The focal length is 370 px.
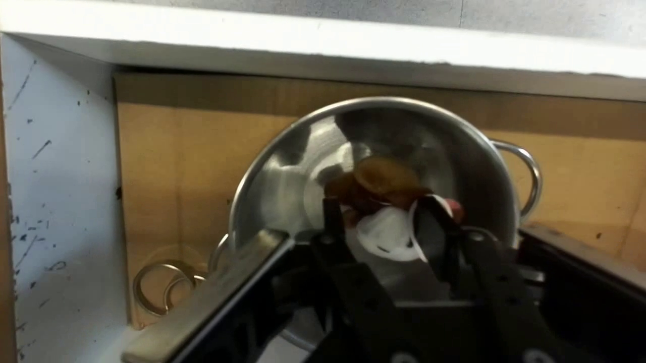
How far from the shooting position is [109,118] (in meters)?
0.187

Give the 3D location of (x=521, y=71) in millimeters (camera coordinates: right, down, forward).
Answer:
(69, -38, 128)

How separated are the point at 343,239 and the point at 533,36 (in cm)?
9.4

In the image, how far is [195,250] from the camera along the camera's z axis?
210mm

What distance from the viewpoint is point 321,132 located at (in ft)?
0.596

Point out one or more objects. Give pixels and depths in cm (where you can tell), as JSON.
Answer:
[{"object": "whitish toy", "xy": [384, 234], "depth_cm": 16.9}, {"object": "pot", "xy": [272, 196]}]

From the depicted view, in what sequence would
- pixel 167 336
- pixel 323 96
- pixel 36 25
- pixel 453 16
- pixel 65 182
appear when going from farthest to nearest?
pixel 453 16 > pixel 323 96 > pixel 65 182 > pixel 36 25 > pixel 167 336

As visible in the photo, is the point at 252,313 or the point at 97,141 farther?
the point at 97,141

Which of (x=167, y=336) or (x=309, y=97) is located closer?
(x=167, y=336)

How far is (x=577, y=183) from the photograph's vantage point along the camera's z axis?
0.679 feet

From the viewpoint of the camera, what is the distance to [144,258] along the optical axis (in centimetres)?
21.0

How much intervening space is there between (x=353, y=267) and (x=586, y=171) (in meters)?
0.176

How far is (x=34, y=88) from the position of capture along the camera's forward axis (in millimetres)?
135

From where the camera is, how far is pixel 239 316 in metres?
0.095

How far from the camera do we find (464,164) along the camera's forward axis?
0.178 m

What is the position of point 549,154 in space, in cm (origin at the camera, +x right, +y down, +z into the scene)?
(12.4, -1.5, 20.2)

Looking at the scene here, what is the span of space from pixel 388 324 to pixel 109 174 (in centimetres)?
17.0

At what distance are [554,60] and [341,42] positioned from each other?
2.85 inches
